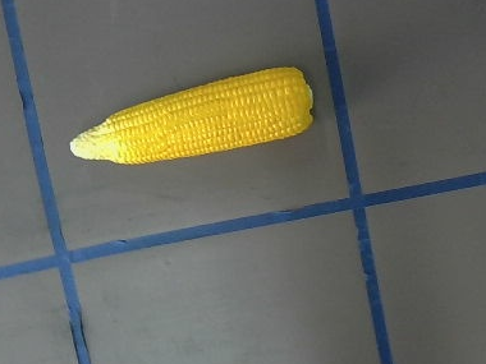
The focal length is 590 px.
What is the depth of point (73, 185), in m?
0.471
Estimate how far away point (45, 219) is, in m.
0.473
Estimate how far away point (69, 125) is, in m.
0.467
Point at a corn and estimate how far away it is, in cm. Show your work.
Pixel: (195, 116)
Endpoints: (70, 151), (313, 95)
Apparent size = √((313 - 70)² + (151 - 95)²) = 249 px
Real size ≈ 18.5 cm
Distance from the camera = focal length × real size / apparent size = 590 × 18.5 / 249 = 43.8 cm
